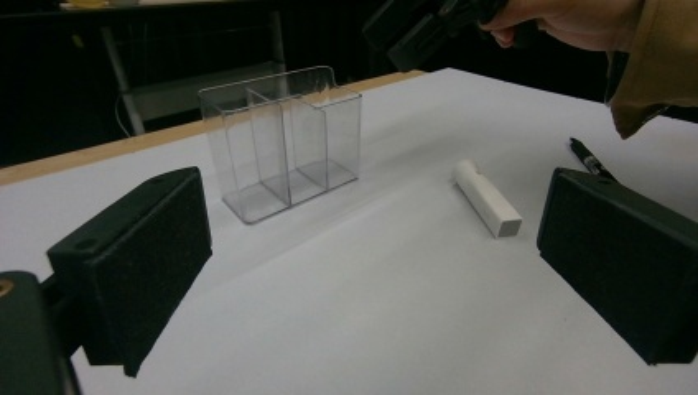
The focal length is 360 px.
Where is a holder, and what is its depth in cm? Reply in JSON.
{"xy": [282, 119], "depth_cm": 27.8}
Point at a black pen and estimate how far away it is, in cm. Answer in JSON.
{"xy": [590, 160], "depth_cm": 38.0}
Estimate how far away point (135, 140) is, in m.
0.493
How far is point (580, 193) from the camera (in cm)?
8.4
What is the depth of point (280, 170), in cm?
30.4
